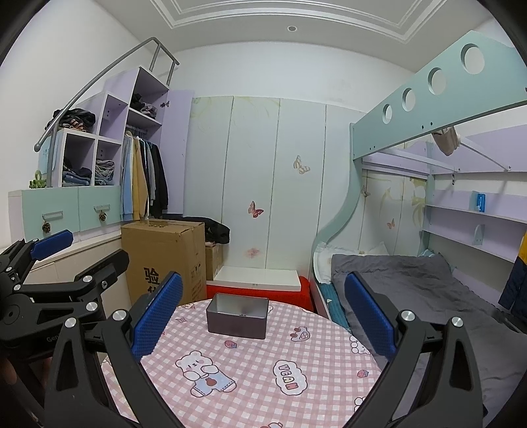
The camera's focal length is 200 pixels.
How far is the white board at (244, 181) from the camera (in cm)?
160.8
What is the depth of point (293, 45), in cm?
145.4
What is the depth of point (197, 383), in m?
0.264
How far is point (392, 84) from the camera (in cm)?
143.5
